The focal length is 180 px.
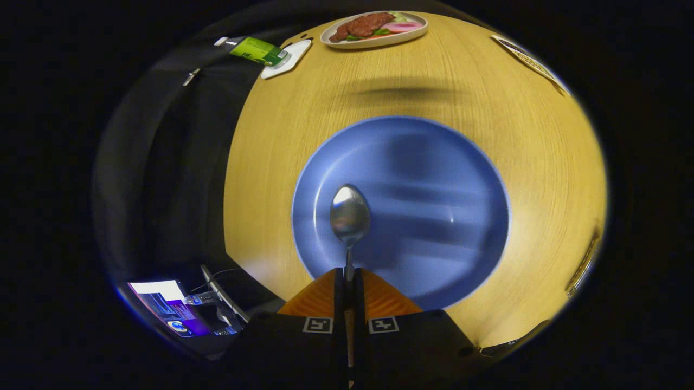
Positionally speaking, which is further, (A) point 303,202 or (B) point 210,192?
(B) point 210,192

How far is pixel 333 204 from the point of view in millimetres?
179

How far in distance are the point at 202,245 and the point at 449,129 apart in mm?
1025

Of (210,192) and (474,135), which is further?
(210,192)

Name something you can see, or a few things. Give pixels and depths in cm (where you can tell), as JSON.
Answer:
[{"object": "green packet", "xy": [257, 50]}, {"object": "lit screen", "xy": [163, 306]}, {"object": "wooden table", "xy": [542, 136]}, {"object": "blue plate", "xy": [466, 162], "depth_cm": 12.0}]

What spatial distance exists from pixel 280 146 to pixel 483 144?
0.881ft

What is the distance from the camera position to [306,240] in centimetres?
18.8

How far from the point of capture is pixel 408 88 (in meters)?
0.155

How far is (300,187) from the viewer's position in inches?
7.00

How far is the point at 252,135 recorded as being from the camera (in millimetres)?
291

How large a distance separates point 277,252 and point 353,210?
0.565 feet

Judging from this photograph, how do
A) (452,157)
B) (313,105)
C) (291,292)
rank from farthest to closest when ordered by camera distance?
(291,292) → (313,105) → (452,157)

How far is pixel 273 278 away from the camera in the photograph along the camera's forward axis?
0.900 feet

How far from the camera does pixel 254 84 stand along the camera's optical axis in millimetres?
319

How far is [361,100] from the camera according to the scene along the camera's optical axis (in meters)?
0.183

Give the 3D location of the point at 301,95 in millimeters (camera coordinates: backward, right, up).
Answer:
(-230, -81, 197)

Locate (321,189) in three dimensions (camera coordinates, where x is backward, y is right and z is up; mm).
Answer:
(-188, -32, 16)

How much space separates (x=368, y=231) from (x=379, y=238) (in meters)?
0.013
